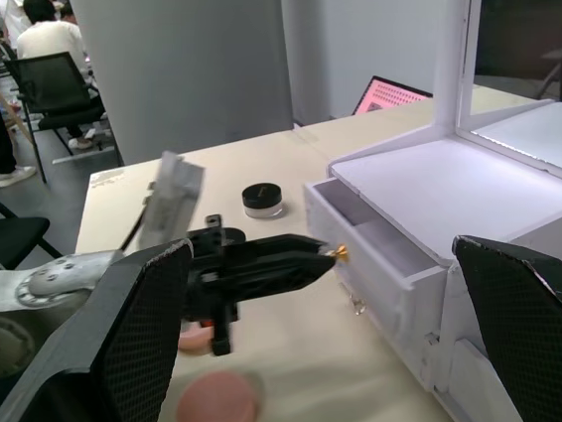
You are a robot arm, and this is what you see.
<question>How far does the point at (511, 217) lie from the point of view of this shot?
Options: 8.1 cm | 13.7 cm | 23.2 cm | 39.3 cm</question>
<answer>23.2 cm</answer>
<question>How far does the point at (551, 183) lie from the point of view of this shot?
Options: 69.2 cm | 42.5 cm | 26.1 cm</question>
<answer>26.1 cm</answer>
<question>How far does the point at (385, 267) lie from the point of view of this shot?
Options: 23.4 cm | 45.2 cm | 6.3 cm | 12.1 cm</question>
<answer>23.4 cm</answer>
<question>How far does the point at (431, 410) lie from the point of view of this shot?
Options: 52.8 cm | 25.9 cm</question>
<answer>25.9 cm</answer>
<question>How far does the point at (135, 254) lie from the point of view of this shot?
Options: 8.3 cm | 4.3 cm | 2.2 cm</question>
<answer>8.3 cm</answer>
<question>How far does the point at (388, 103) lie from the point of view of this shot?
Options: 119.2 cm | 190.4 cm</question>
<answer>119.2 cm</answer>
